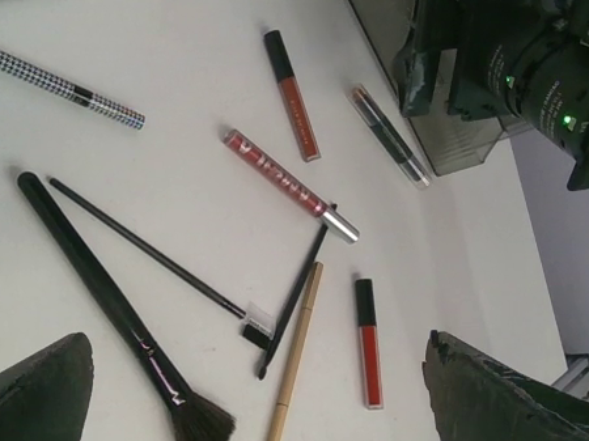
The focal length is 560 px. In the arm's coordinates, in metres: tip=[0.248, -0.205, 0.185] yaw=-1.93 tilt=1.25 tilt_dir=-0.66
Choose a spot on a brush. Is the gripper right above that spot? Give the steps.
Brush: at (118, 308)
Spot straight below the gripper: (24, 381)
Gap right in the picture ≈ 0.043 m
Gap up in the picture ≈ 0.041 m
Picture right, in the arm's axes = (cos(yaw), sin(yaw)) = (cos(-1.93), sin(-1.93)) = (-0.352, -0.936)
Picture up, in the arm's axes = (-sin(yaw), cos(yaw)) = (0.936, -0.352)
Move = gap right × picture right + gap up × picture up = 0.043 × (-0.352, -0.936) + 0.041 × (0.936, -0.352) = (0.023, -0.055) m
Goal = tip + move = (0.248, -0.205) + (0.023, -0.055) = (0.271, -0.260) m
Length of the move = √(0.023² + (-0.055)²) = 0.060 m
Lined up (within 0.02 m)? 0.060 ≥ 0.02, so no
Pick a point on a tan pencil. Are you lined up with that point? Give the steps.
Tan pencil: at (292, 367)
Spot straight below the gripper: (24, 381)
Gap right in the picture ≈ 0.183 m
Gap up in the picture ≈ 0.017 m
Picture right, in the arm's axes = (cos(yaw), sin(yaw)) = (cos(-1.93), sin(-1.93)) = (-0.352, -0.936)
Picture up, in the arm's axes = (-sin(yaw), cos(yaw)) = (0.936, -0.352)
Move = gap right × picture right + gap up × picture up = 0.183 × (-0.352, -0.936) + 0.017 × (0.936, -0.352) = (-0.049, -0.177) m
Goal = tip + move = (0.248, -0.205) + (-0.049, -0.177) = (0.199, -0.382) m
Length of the move = √((-0.049)² + (-0.177)²) = 0.184 m
Lined up (within 0.02 m)? 0.184 ≥ 0.02, so no
